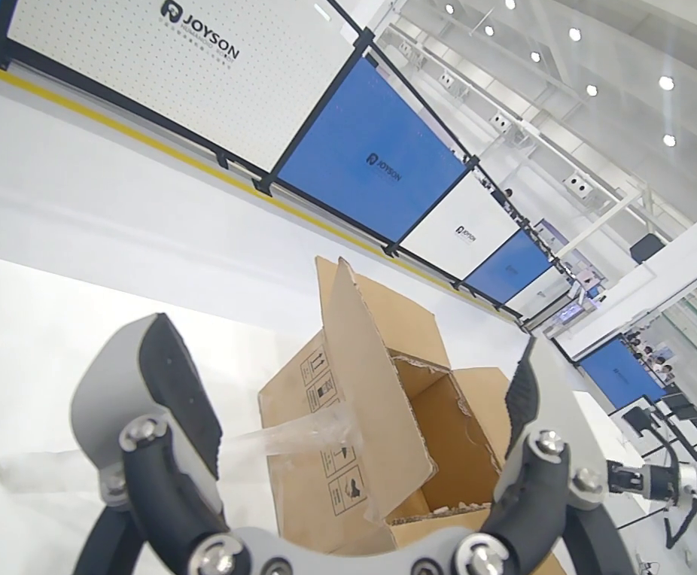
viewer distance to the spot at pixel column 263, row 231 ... 222 centimetres.
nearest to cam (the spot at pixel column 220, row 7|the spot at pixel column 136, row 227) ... The spot at pixel column 136, row 227.
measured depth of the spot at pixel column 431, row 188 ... 308 centimetres.
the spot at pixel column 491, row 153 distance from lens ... 664 centimetres.
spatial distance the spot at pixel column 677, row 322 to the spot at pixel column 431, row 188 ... 535 centimetres.
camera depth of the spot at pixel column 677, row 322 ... 546 centimetres.
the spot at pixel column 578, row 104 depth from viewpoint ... 632 centimetres.
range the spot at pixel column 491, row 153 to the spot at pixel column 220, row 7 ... 585 centimetres.
